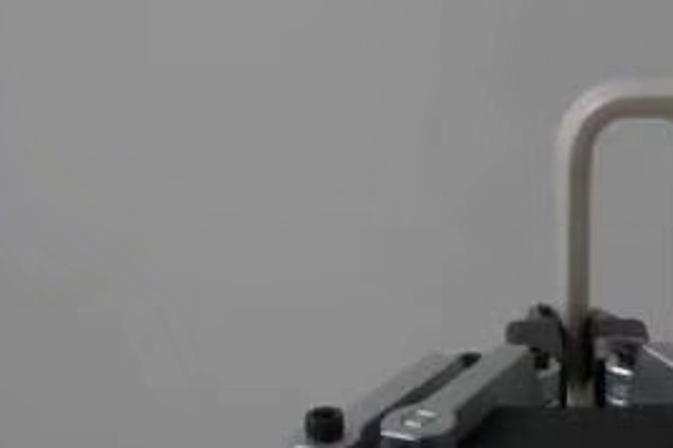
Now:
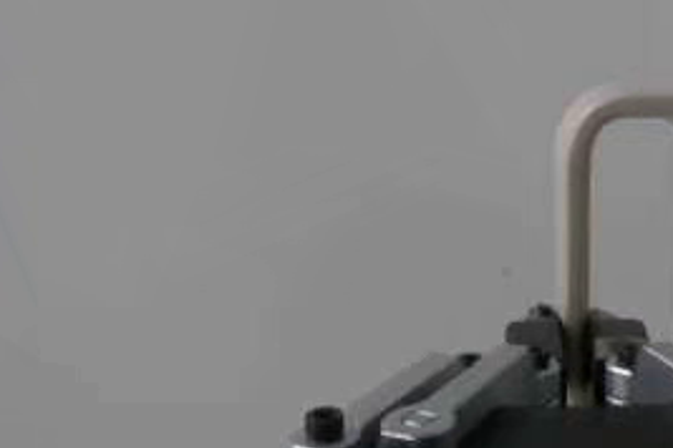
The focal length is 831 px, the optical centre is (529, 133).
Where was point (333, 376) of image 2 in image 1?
[483, 150]
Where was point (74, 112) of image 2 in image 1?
out of view
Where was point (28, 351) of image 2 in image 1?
[203, 94]
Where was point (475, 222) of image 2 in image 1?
[636, 20]
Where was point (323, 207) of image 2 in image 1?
out of view
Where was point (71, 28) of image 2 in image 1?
out of view
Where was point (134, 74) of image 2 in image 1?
out of view
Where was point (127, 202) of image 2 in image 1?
out of view
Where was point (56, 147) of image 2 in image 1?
out of view
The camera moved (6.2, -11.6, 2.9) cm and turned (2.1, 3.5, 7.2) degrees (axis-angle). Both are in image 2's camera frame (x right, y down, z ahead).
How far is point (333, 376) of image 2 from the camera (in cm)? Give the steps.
Same point in image 1: (483, 150)
Lens distortion: small
With the camera's turn undone = (483, 150) rotated by (-2.1, -3.5, -7.2) degrees = (436, 189)
Disparity in y = 189 - 376 = -187 px
Pixels from centre = 189 - 133 = 56 px
Depth = (focal length * move down - pixels from centre * move ahead) / disparity = (831 * (-11.6) - 56 * 2.9) / (-187) = (-9639.6 - 162.4) / (-187) = -9802 / (-187) = 52.4 cm
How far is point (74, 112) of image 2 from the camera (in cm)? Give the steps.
Same point in image 1: out of view, so can't triangulate
Depth by eye ≈ 52.4 cm
